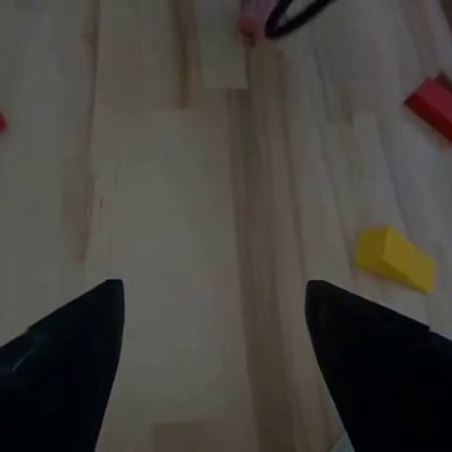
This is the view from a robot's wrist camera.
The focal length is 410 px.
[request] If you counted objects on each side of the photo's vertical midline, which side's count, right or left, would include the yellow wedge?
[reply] right
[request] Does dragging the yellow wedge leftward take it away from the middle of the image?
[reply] no
